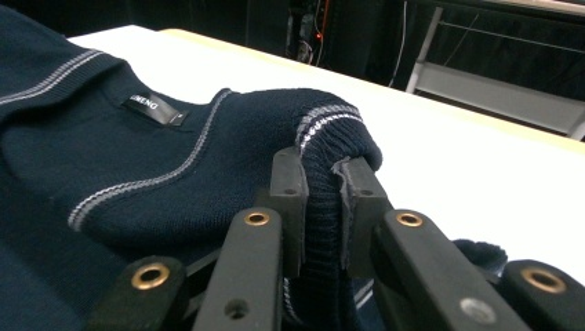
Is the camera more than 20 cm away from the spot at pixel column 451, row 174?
yep
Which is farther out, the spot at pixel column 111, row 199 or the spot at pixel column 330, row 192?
the spot at pixel column 111, row 199
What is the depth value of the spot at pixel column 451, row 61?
154.9 cm
